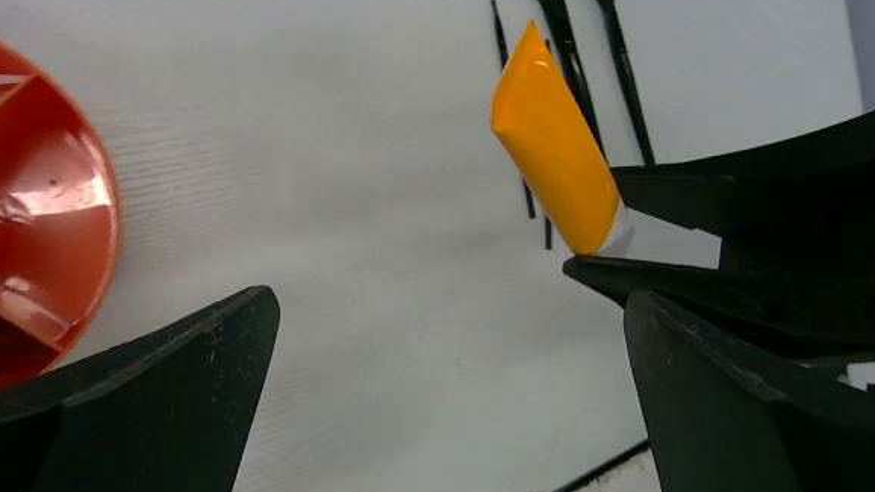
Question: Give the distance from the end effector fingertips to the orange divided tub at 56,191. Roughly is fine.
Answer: approx. 9 inches

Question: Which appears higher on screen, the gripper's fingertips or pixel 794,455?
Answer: the gripper's fingertips

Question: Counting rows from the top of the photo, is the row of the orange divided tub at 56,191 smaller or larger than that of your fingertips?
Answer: smaller

